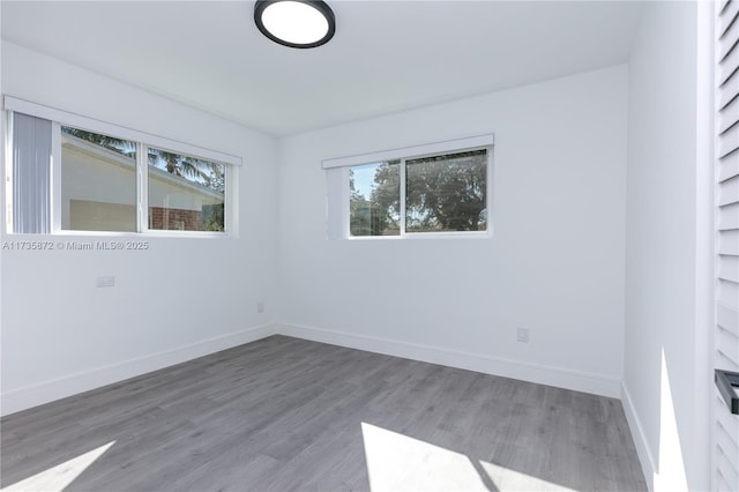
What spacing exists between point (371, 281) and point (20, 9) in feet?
11.5

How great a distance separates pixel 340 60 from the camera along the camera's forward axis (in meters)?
2.66

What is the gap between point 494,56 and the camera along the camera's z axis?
2.60 metres

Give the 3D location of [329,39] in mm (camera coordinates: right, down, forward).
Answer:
(-274, -1418, 2264)

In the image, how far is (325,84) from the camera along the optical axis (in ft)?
10.1

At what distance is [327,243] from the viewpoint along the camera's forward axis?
14.1 ft

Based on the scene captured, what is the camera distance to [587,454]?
1963mm

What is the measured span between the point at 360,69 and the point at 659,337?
2732 mm

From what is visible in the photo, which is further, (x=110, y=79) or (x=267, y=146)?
(x=267, y=146)

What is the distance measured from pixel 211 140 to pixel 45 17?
1.72 meters

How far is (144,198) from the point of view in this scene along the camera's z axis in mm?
3311

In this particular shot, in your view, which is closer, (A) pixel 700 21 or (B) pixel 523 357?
(A) pixel 700 21

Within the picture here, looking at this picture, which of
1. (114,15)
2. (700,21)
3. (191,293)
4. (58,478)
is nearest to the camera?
(700,21)

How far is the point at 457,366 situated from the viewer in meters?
3.39

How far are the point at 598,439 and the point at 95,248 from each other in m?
4.12

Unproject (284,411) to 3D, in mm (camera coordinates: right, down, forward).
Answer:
(-639, 1247, 2477)

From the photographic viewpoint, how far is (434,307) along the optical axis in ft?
11.6

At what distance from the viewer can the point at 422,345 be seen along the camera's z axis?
3611mm

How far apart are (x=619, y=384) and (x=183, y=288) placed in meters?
4.19

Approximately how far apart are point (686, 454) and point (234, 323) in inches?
160

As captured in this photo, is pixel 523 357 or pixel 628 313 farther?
pixel 523 357

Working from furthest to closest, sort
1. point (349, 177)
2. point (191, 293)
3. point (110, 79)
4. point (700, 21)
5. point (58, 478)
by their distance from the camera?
point (349, 177) > point (191, 293) > point (110, 79) > point (58, 478) > point (700, 21)

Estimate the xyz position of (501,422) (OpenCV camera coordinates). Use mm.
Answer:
(938, 1250, 2336)
